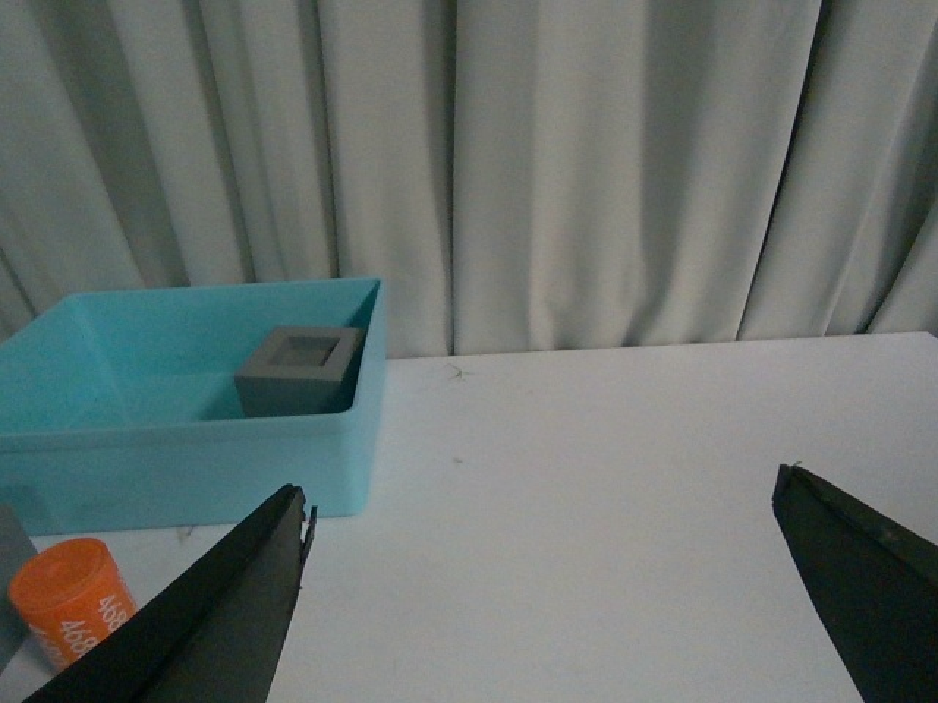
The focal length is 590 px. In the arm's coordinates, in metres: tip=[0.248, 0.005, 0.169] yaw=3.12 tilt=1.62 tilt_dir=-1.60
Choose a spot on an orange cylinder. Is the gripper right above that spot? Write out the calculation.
Orange cylinder: at (66, 602)
Where the gripper would land: below the picture
Gap right in the picture ≈ -0.223 m
Gap up in the picture ≈ 0.129 m
Picture right, in the arm's axes = (cos(yaw), sin(yaw)) = (cos(3.12), sin(3.12)) = (-1.000, 0.022)
Picture up, in the arm's axes = (-sin(yaw), cos(yaw)) = (-0.022, -1.000)
Move = gap right × picture right + gap up × picture up = -0.223 × (-1.000, 0.022) + 0.129 × (-0.022, -1.000) = (0.220, -0.134) m
Target = tip + move = (0.248, 0.005) + (0.220, -0.134) = (0.468, -0.129) m
Length of the move = √(0.220² + (-0.134)²) = 0.258 m
Lined up (within 0.02 m)? 0.258 ≥ 0.02, so no
